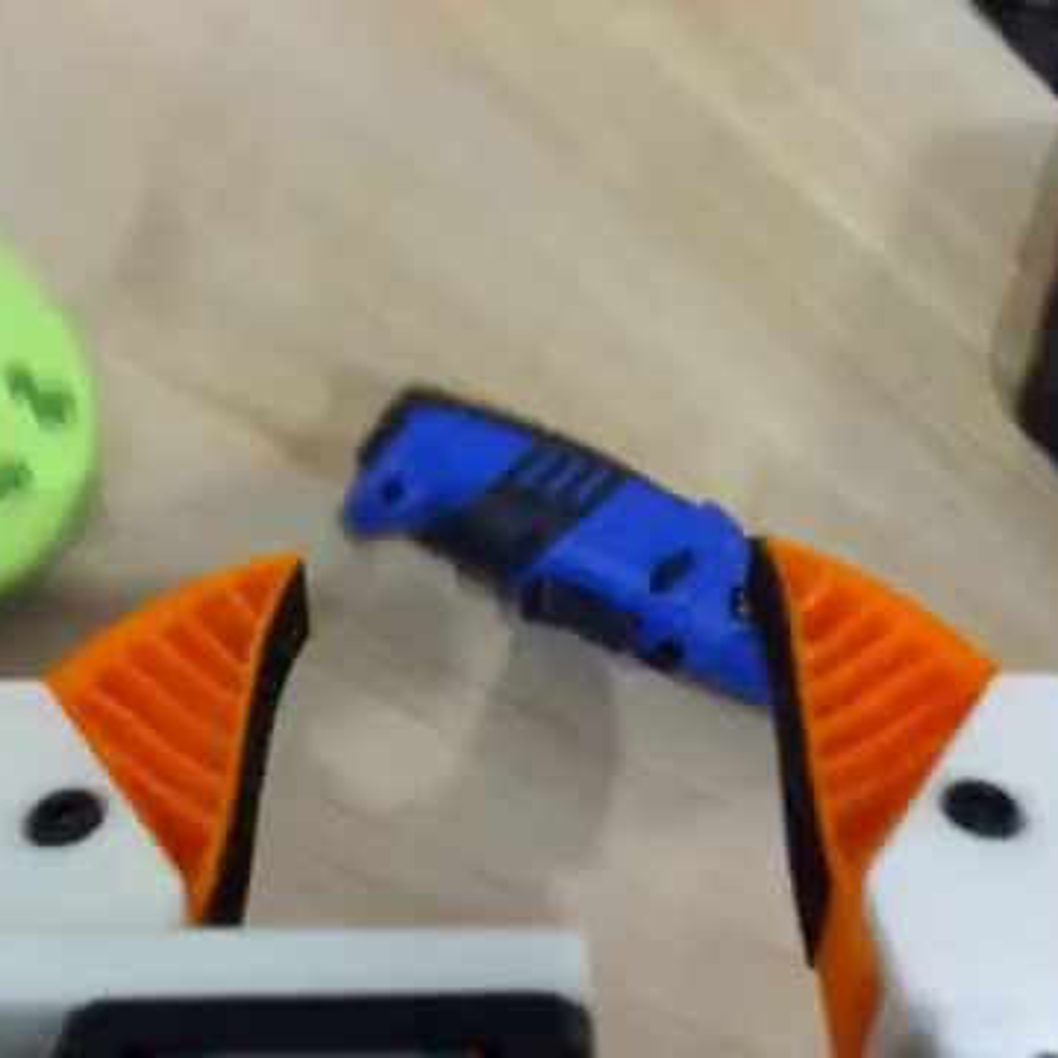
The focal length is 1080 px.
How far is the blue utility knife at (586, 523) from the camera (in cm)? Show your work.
Real size ≈ 4.8 cm
Edges: (547, 620), (613, 460)
Size in pixels = √((613 − 547)² + (620 − 460)²) = 173 px
Depth = focal length × real size ÷ size in pixels = 1080 × 4.8 ÷ 173 = 30.0 cm
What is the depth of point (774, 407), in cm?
37.4
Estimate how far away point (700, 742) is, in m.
0.345
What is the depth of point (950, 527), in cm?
40.7
